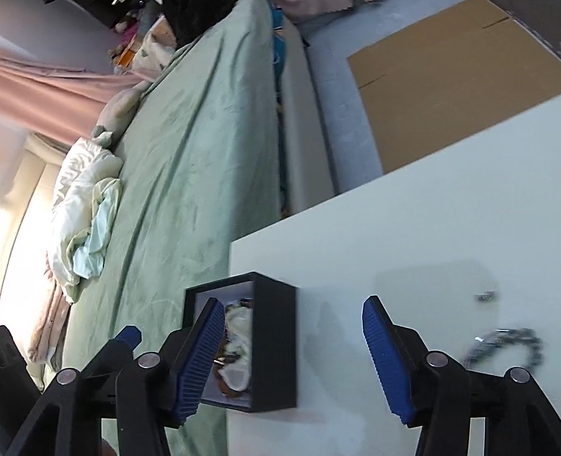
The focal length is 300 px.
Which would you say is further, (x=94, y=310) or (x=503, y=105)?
(x=94, y=310)

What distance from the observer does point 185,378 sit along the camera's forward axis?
0.077 metres

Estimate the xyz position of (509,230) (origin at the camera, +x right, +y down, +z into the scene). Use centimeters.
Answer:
(16.4, 0.2, 16.8)

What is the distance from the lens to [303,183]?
0.631 m

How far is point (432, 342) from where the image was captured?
18.1cm

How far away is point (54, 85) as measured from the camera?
53.97 inches

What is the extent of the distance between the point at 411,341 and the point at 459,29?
1.172m

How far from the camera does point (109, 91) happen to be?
1.516 m

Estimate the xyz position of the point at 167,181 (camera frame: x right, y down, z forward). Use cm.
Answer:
(-24.7, -10.0, 61.2)

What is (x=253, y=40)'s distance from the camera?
0.753m

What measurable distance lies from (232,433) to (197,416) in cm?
6.8

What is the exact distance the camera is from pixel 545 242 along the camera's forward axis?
0.145 metres

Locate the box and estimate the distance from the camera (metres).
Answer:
[275, 344], 0.234 metres

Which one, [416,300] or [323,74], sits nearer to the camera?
[416,300]

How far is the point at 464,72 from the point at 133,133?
141.4cm

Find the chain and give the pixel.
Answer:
(509, 339)

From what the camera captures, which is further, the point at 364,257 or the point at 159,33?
the point at 159,33

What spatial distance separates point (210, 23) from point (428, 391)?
1.433 meters

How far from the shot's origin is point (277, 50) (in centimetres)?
87.1
